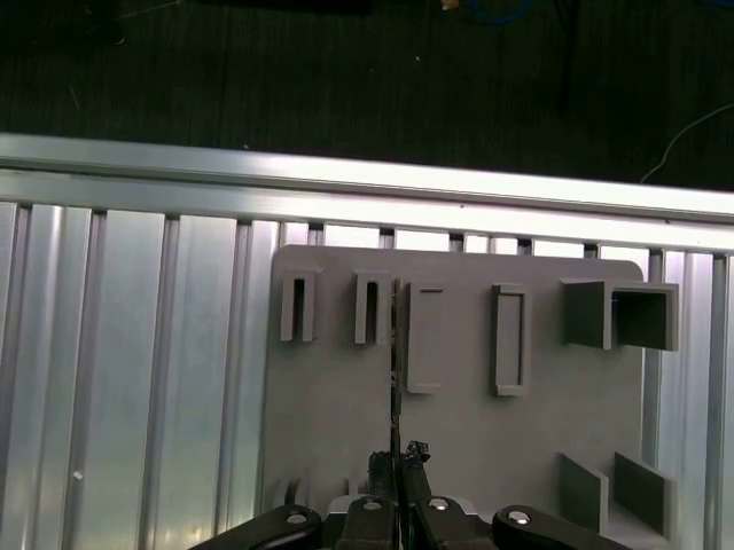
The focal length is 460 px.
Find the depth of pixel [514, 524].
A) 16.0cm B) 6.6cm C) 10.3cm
C
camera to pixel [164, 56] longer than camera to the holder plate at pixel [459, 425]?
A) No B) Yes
B
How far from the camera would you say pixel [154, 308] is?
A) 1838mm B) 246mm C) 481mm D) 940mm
B
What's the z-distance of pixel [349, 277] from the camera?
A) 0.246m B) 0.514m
A
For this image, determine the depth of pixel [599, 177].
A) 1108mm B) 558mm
A
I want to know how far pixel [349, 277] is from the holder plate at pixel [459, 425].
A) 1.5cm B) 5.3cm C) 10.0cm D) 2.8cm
C
